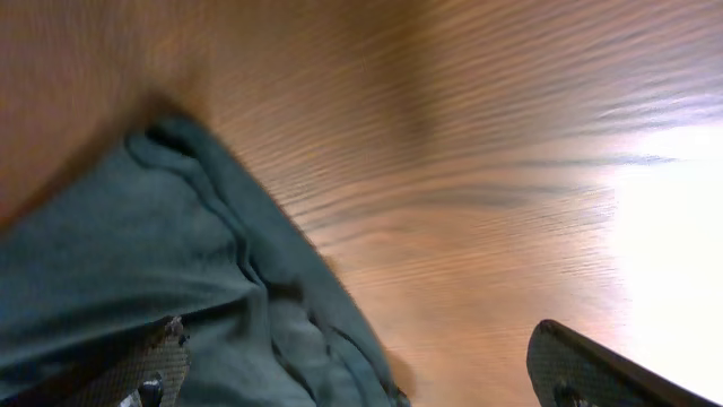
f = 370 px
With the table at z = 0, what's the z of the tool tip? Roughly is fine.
Around 3 in
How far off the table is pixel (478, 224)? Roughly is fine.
Around 0 in
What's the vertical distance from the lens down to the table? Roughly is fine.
Around 5 in
